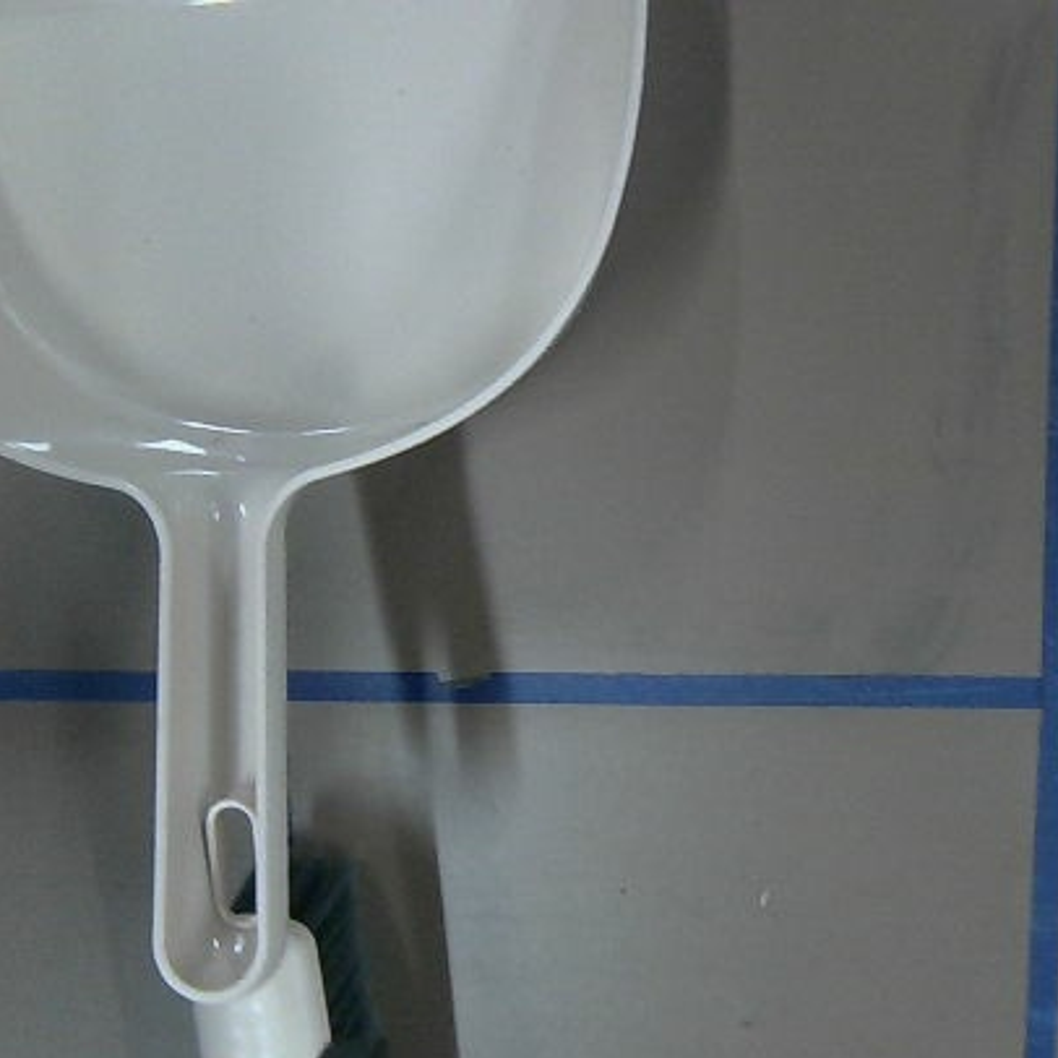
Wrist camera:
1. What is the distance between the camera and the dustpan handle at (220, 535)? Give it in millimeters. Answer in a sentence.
The estimated depth of the dustpan handle at (220, 535) from the camera is 311mm.
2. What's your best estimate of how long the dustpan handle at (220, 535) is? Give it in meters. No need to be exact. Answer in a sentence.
In real life, the dustpan handle at (220, 535) is about 0.13m long.
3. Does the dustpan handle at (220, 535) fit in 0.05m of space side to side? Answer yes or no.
yes
